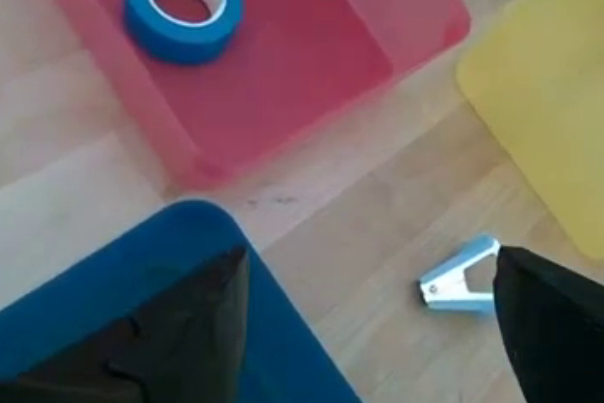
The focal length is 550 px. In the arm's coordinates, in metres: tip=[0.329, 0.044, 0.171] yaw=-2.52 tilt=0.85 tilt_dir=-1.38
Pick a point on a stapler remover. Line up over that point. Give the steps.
Stapler remover: pixel (458, 279)
Going straight down, the gripper lands at: (181, 343)
Gap right in the picture ~ 0.147 m
Gap up in the picture ~ 0.039 m
Picture right, in the arm's axes = (cos(yaw), sin(yaw)) = (cos(-2.52), sin(-2.52)) = (-0.813, -0.582)
Picture up, in the arm's axes = (-sin(yaw), cos(yaw)) = (0.582, -0.813)
Move = gap right * picture right + gap up * picture up = 0.147 * (-0.813, -0.582) + 0.039 * (0.582, -0.813) = (-0.097, -0.117) m
Target = tip + move = (0.329, 0.044) + (-0.097, -0.117) = (0.232, -0.073) m
Distance to move = sqrt((-0.097)**2 + (-0.117)**2) = 0.152 m
Lined up to begin with (within 0.02 m)? 0.152 >= 0.02, so no
